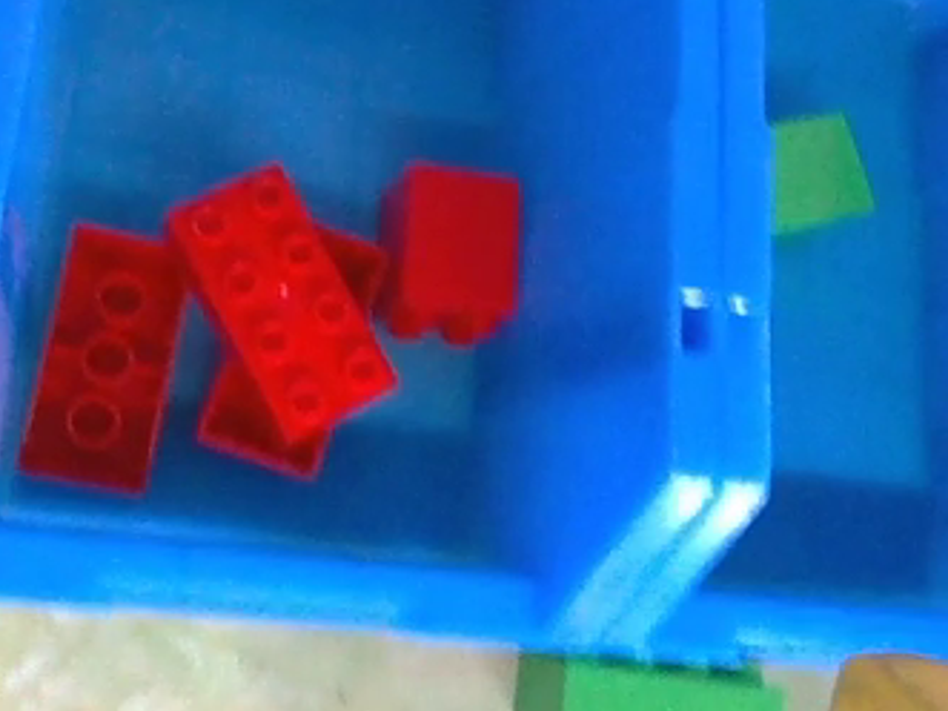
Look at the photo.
Suppose a detector swapped the horizontal pixel positions of the red lego at (101,385) and the plain green plastic brick at (605,703), with x growing rightward. Would the x-value it gives the red lego at (101,385) be too large or too small?
Answer: Too large
Which direction, right or left, must x grow across the image so that the red lego at (101,385) gets a larger x than the plain green plastic brick at (605,703)?
Answer: Left
Scanning the photo bottom row first and moving up, which gets encountered later, the plain green plastic brick at (605,703) or the red lego at (101,385)?
Answer: The red lego
